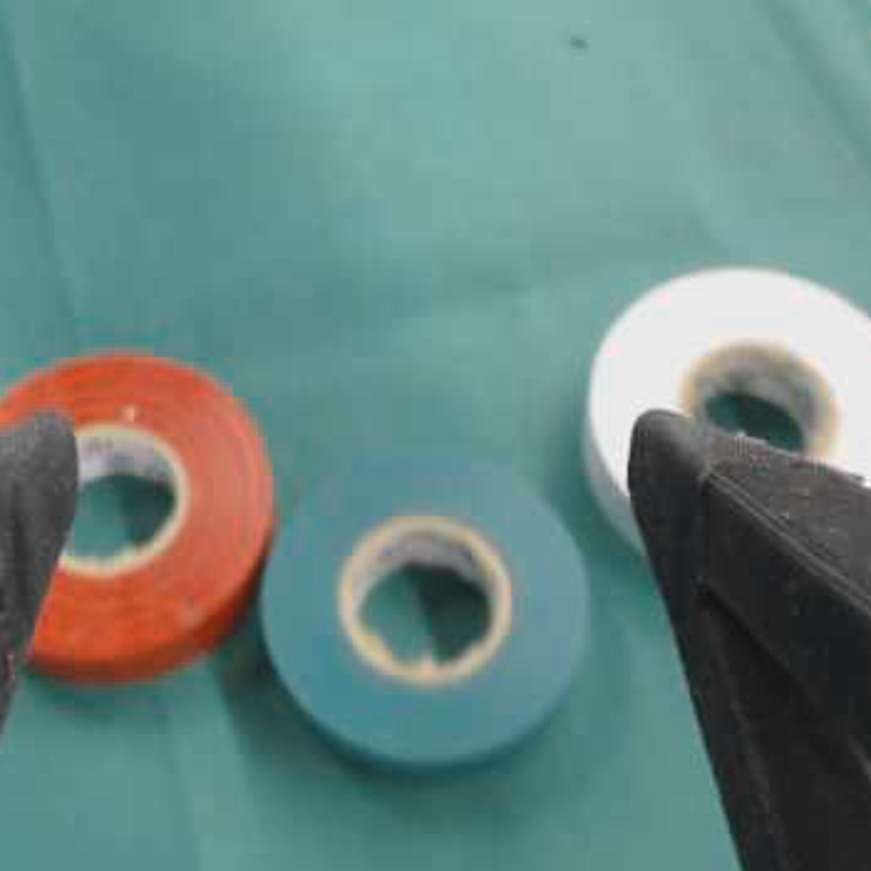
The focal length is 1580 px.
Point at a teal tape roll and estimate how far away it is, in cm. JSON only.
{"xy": [455, 514], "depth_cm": 35.5}
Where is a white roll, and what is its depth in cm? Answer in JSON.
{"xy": [718, 333], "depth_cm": 37.6}
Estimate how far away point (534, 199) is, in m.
0.419
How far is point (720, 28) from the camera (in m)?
0.447
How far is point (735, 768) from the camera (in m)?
0.136
